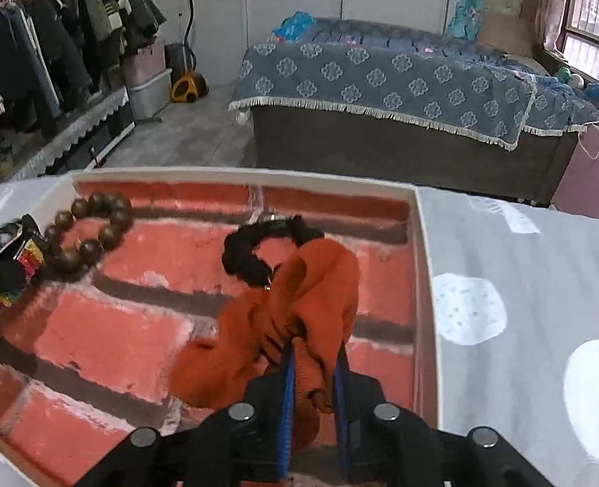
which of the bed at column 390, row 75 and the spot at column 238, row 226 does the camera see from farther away bed at column 390, row 75
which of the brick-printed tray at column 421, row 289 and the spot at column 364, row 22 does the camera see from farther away spot at column 364, row 22
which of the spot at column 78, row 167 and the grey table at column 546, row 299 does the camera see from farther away spot at column 78, row 167
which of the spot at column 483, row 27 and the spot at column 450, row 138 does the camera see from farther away spot at column 483, row 27
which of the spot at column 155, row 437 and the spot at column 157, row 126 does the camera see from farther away spot at column 157, row 126
